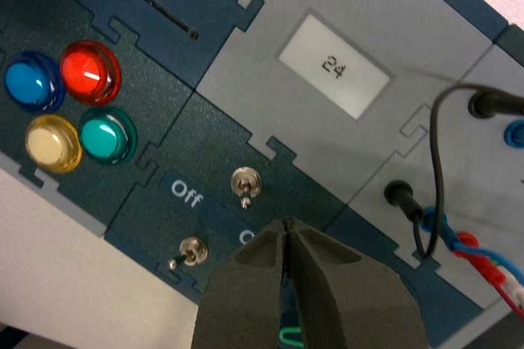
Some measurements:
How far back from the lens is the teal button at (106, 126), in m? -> 0.161 metres
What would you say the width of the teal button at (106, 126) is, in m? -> 0.028 metres
